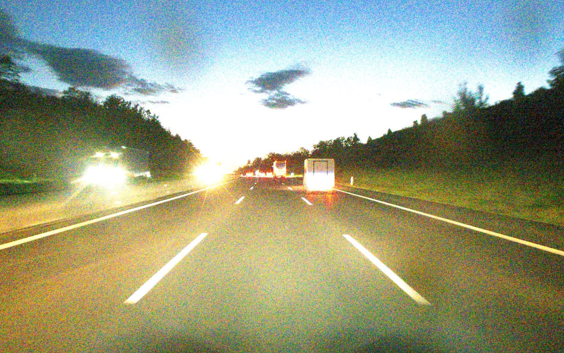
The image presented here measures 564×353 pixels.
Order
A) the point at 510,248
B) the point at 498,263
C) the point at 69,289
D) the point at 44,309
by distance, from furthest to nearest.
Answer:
the point at 510,248
the point at 498,263
the point at 69,289
the point at 44,309

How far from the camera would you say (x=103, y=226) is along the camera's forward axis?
13685mm

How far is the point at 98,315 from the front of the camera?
5487 millimetres

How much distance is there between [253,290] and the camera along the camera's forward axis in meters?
6.68

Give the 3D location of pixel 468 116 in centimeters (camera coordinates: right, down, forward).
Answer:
(1714, -524, 4657)

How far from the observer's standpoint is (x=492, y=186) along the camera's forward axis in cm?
3003

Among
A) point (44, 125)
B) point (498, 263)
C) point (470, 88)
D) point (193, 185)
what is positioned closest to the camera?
point (498, 263)

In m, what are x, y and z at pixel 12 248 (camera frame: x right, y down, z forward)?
(-5.25, 1.33, 9.96)

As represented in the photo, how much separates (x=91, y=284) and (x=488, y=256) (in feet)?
22.4

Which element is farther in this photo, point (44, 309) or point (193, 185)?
point (193, 185)

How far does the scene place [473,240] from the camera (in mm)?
11673

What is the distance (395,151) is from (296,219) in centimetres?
6444

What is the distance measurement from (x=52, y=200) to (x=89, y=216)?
5.99ft

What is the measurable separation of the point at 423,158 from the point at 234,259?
50.7 meters

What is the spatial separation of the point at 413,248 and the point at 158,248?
5138 millimetres

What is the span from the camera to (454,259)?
909 cm

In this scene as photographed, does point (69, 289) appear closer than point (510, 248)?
Yes

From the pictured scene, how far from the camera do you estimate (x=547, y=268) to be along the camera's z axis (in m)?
8.19

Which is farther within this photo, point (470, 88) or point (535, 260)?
point (470, 88)

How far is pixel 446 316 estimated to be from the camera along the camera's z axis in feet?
18.4

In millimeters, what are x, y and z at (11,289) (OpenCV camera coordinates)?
(-3487, 1385, 6607)

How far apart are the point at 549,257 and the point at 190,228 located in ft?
28.7

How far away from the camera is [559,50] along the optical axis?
102 feet
